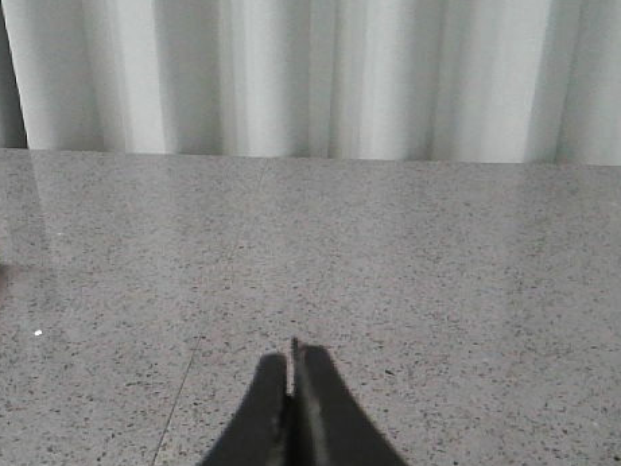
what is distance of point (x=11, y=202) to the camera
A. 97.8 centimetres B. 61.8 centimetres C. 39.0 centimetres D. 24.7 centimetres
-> B. 61.8 centimetres
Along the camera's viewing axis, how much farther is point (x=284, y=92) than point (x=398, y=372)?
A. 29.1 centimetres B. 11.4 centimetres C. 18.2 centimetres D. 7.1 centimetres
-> A. 29.1 centimetres
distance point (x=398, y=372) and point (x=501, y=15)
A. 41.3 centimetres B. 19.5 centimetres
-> A. 41.3 centimetres
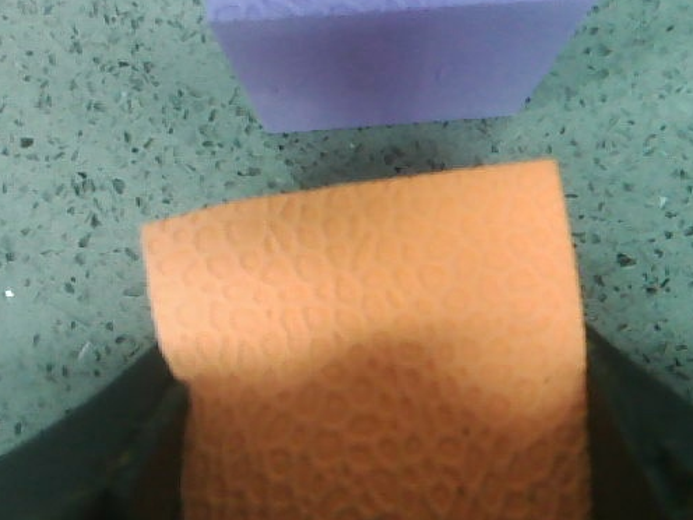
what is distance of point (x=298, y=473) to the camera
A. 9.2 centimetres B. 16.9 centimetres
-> A. 9.2 centimetres
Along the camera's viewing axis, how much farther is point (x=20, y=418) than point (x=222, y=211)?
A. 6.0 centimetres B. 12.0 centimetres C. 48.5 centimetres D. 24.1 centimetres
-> A. 6.0 centimetres
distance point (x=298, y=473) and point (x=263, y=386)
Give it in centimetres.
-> 1.2 centimetres
